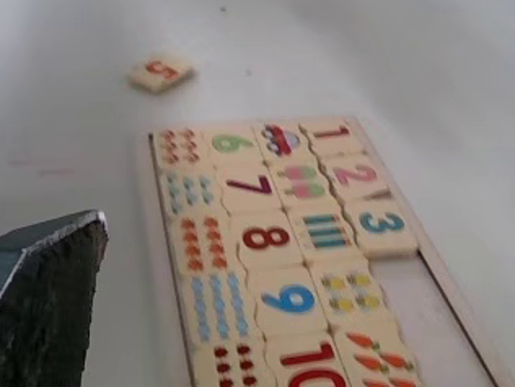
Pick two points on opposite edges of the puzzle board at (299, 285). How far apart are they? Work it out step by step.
Actual size ≈ 12.7 cm
Opposite edges: (158, 311), (440, 260)
Apparent size = √((440 − 158)² + (311 − 260)²) = 287 px
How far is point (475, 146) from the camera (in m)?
0.365
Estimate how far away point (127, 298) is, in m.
0.259
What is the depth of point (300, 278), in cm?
26.8
